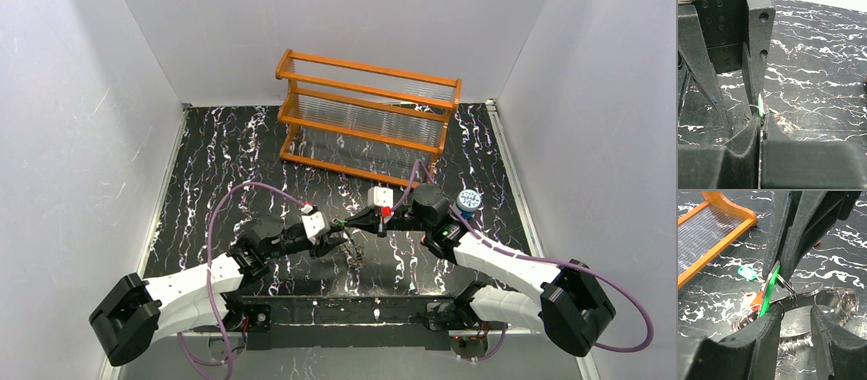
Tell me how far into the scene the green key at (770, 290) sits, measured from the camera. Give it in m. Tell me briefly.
Roughly 0.11 metres from the viewpoint.
